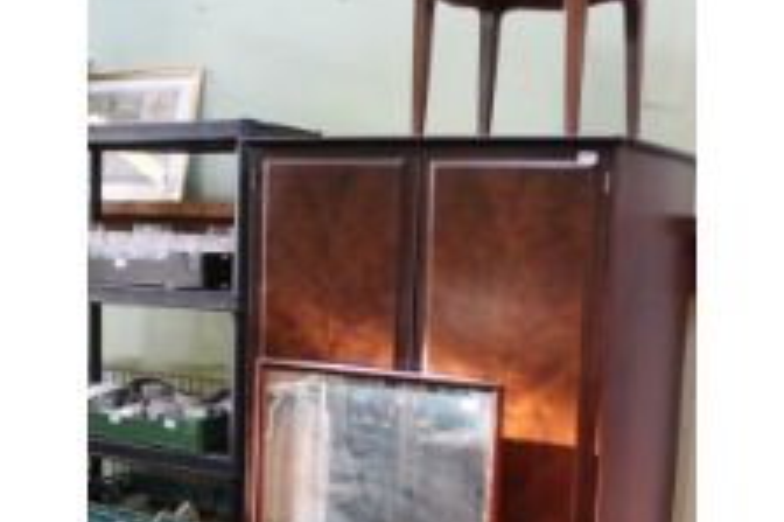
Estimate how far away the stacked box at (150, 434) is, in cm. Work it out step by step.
Edge pixels: (88, 433), (228, 435)
Actual size ≈ 33.3 cm
Size in the image = sqrt((228 - 88)^2 + (435 - 433)^2) = 140 px
Focal length ≈ 1230 px
Depth = focal length * actual size / size in the image = 1230 * 33.3 / 140 = 292.6 cm
